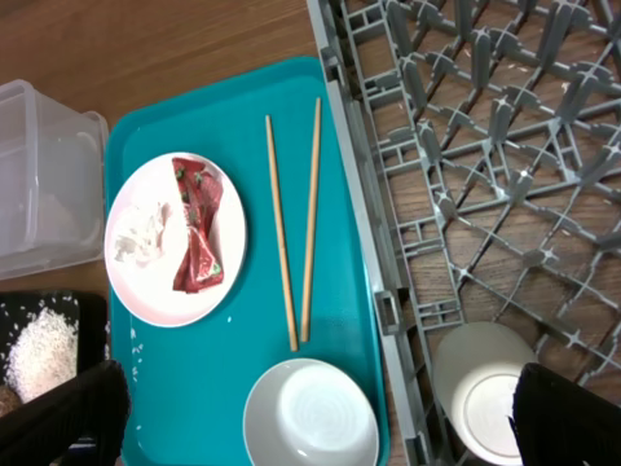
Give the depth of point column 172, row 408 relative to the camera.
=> roughly 450 mm
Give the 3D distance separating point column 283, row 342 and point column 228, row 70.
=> roughly 305 mm
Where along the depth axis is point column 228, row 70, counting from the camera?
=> roughly 476 mm
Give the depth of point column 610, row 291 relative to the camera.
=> roughly 308 mm
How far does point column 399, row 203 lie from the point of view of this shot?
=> roughly 380 mm
